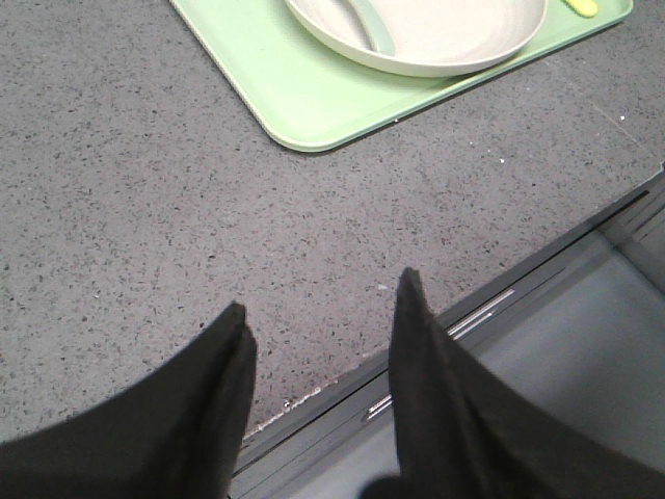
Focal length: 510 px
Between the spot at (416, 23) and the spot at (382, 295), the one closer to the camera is the spot at (382, 295).
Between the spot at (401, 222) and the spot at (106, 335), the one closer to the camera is the spot at (106, 335).
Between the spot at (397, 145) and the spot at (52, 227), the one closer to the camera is the spot at (52, 227).
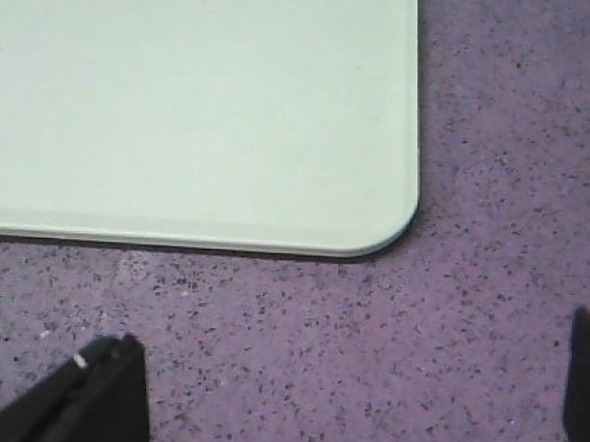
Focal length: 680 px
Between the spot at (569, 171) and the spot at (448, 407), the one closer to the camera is the spot at (448, 407).
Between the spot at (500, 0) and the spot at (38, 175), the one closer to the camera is the spot at (38, 175).
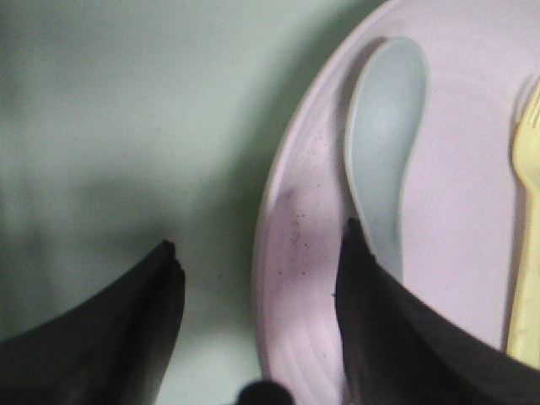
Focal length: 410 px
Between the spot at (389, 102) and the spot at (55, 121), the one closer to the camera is the spot at (55, 121).
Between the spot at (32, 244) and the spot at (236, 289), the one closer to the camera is the spot at (32, 244).
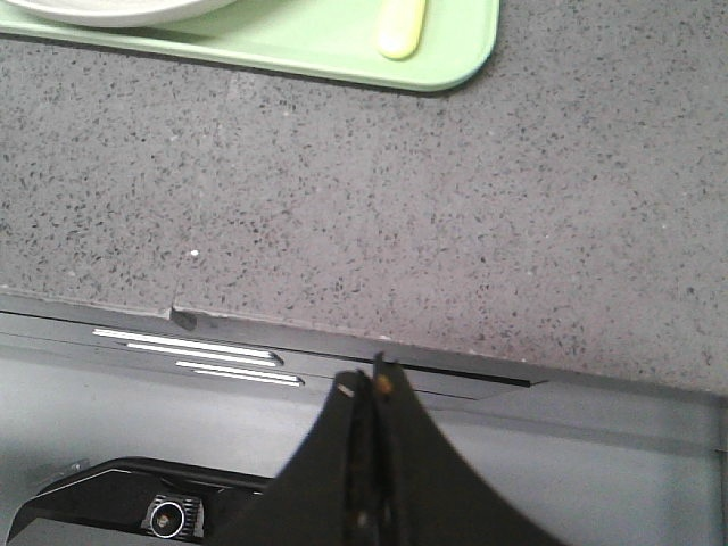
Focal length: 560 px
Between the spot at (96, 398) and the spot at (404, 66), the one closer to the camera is the spot at (404, 66).
